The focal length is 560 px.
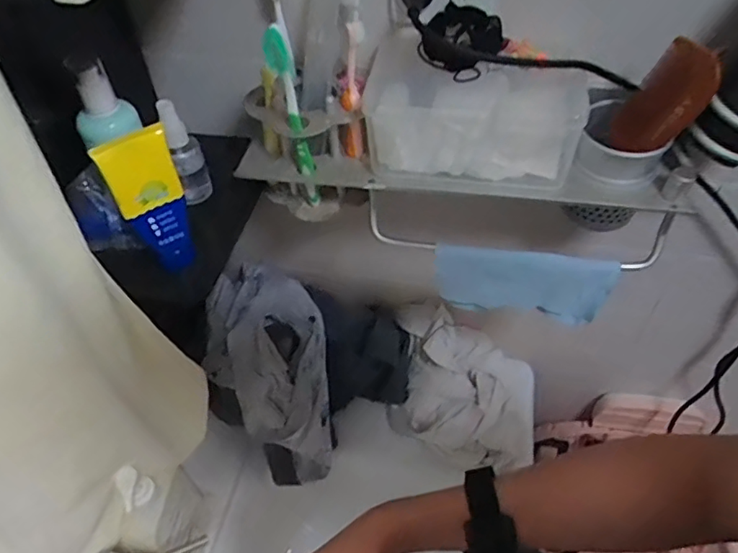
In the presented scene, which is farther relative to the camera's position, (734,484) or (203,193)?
(203,193)

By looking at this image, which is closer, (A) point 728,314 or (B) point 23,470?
(B) point 23,470

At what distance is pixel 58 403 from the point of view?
1.342ft

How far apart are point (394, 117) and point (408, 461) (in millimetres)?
466

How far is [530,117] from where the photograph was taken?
456 millimetres

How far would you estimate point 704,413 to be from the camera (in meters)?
0.767

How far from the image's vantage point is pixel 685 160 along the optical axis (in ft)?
1.482

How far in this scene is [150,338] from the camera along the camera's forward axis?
0.518 m

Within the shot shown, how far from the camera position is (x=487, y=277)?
51.7cm

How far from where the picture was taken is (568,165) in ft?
1.588

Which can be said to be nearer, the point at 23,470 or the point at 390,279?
the point at 23,470

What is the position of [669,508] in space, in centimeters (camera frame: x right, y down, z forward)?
(19.3, 14.9, 35.9)

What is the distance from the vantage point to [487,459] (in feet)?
2.343

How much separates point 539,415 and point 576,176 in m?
0.510

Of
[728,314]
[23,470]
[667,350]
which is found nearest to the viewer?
[23,470]

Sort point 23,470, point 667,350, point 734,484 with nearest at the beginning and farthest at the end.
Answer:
point 734,484
point 23,470
point 667,350

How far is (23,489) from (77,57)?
329 millimetres

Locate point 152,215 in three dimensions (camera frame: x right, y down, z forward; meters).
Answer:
(-0.172, -0.048, 0.445)

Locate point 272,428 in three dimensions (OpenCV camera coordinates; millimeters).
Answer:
(-120, 189, 693)

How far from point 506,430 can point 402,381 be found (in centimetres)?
14.8

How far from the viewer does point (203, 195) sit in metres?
0.546

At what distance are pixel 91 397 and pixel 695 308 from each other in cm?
64.7

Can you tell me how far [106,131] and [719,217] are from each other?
22.34 inches
